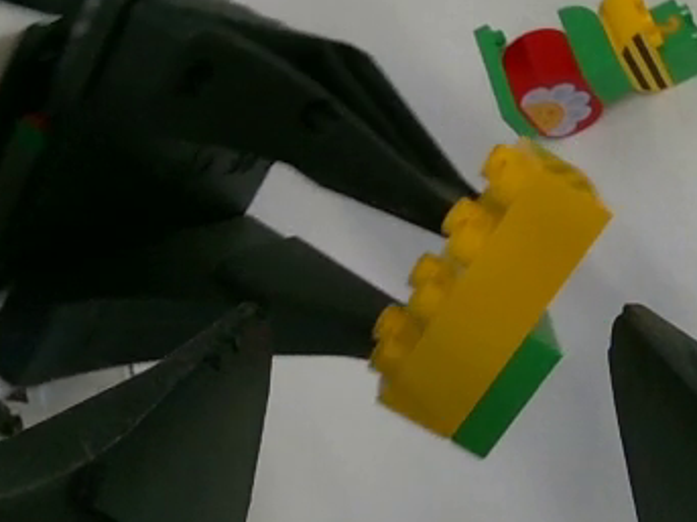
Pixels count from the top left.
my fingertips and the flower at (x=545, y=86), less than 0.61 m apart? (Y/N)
Y

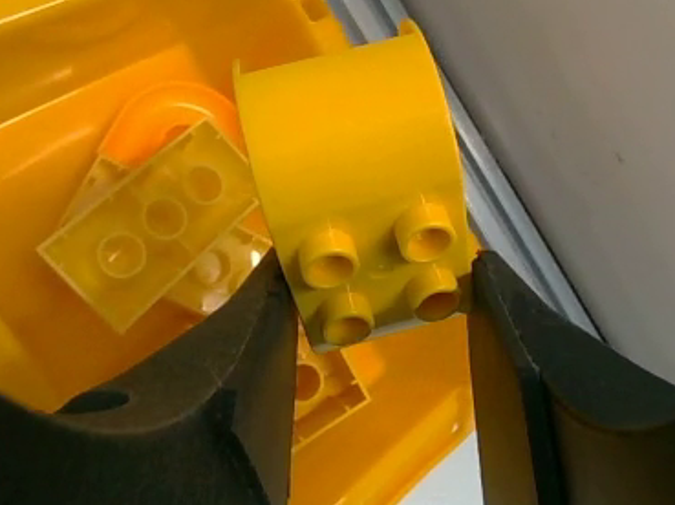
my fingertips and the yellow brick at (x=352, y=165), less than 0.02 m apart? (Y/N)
N

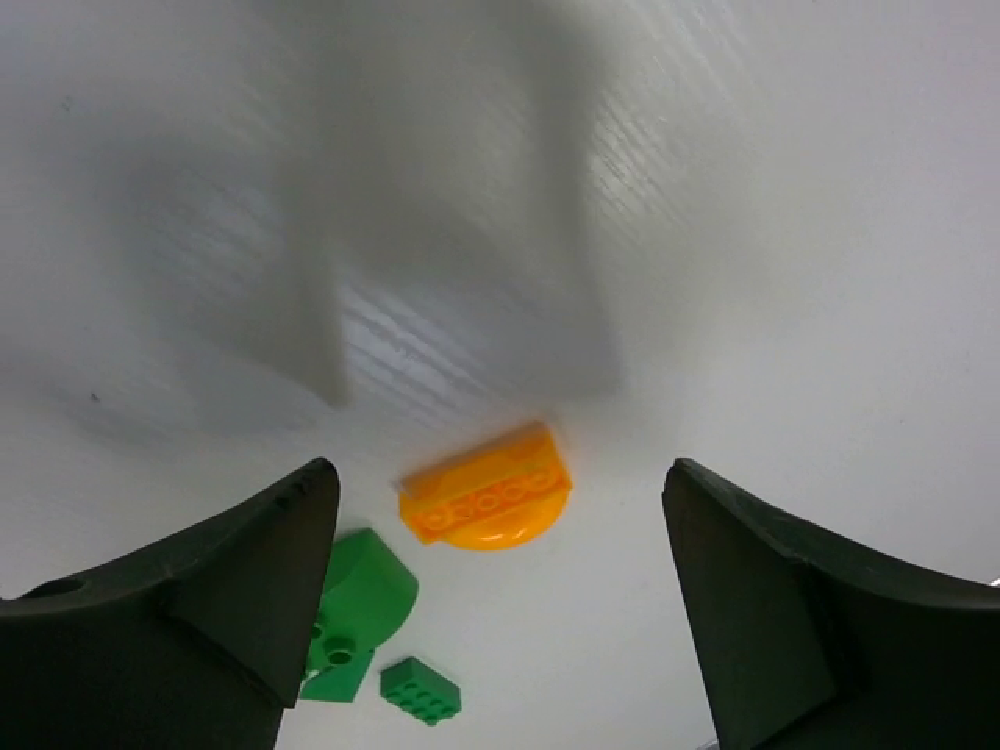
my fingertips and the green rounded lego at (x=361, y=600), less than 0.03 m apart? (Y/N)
N

